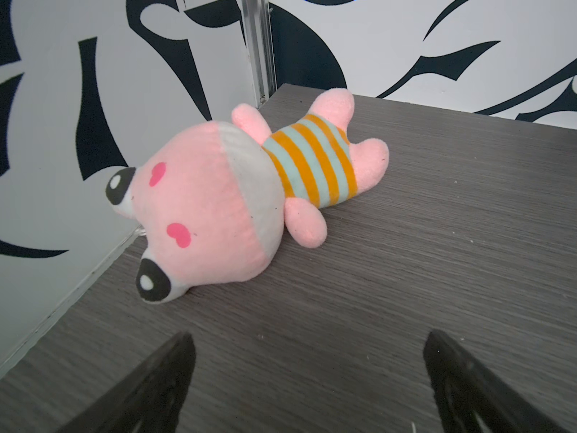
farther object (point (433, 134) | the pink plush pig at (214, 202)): Point (433, 134).
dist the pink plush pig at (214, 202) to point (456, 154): 29.8 centimeters.
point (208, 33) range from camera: 31.7 centimeters.
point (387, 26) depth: 33.3 centimeters.
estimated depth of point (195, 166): 14.0 centimeters.
